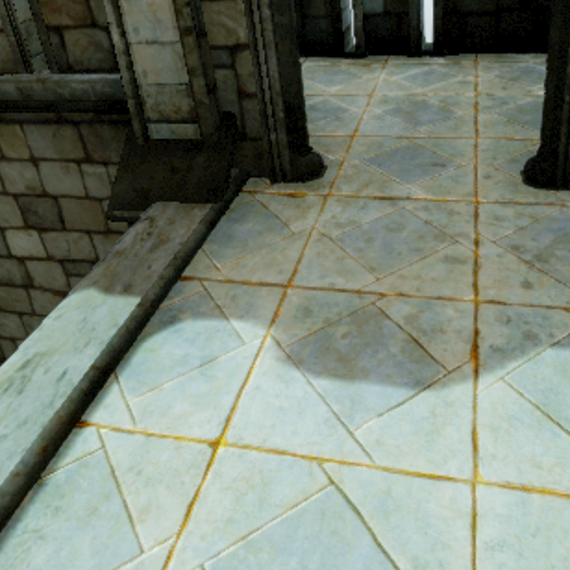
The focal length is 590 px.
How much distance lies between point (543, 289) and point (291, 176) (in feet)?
6.85

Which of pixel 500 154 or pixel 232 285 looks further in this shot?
pixel 500 154

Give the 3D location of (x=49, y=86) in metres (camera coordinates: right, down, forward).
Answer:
(-1.90, -1.63, 4.74)

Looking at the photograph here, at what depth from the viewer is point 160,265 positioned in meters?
3.71

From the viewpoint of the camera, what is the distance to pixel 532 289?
10.5ft

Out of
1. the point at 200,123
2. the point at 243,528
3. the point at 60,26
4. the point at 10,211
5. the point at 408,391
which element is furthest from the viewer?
the point at 10,211

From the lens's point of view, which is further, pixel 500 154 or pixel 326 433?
pixel 500 154

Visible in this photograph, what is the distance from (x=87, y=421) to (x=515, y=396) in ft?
6.32

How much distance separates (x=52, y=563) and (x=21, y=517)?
271mm

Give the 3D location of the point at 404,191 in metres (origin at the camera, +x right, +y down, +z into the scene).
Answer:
(0.88, -0.70, 4.21)

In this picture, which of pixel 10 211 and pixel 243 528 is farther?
pixel 10 211

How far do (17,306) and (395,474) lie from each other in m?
5.40

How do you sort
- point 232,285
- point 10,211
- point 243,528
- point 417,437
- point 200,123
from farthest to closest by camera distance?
point 10,211 > point 200,123 > point 232,285 > point 417,437 > point 243,528

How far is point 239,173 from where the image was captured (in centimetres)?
458

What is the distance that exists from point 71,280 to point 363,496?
4.63 metres

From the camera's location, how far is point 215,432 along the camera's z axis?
280cm

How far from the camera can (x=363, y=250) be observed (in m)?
3.71

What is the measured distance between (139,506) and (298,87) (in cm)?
285

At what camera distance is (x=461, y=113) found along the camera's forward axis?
205 inches

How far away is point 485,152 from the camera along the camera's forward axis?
4.54m

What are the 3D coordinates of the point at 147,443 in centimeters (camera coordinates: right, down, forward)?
(-58, 64, 280)

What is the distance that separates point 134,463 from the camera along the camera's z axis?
8.97 ft

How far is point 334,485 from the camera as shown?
2505mm
